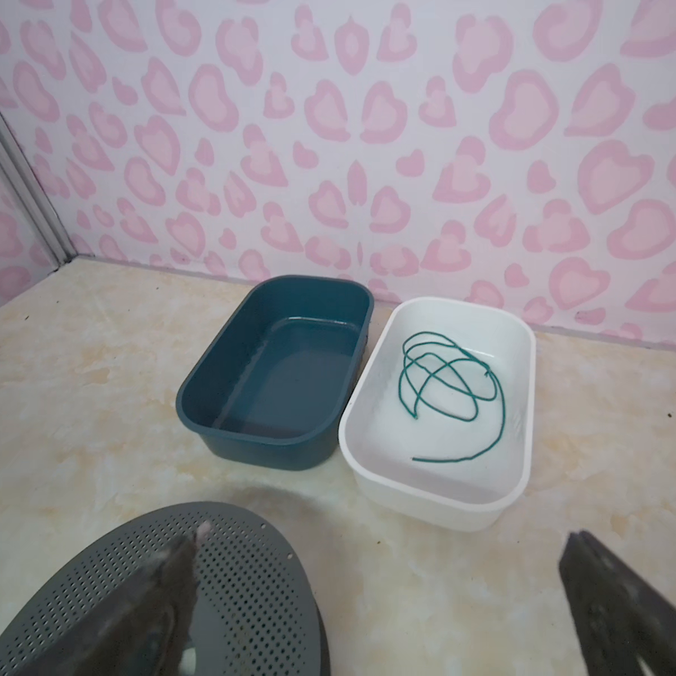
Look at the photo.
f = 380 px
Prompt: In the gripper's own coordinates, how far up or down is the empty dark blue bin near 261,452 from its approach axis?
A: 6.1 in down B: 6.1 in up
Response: A

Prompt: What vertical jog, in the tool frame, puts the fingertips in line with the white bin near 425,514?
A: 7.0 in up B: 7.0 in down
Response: B

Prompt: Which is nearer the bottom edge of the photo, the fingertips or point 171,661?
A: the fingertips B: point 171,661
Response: B

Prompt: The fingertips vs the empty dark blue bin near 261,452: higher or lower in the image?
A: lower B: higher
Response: A

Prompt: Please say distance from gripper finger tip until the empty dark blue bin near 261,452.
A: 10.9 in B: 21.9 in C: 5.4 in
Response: A

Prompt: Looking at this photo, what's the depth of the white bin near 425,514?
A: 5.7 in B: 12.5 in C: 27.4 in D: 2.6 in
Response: B

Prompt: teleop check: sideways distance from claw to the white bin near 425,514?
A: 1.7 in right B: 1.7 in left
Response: A

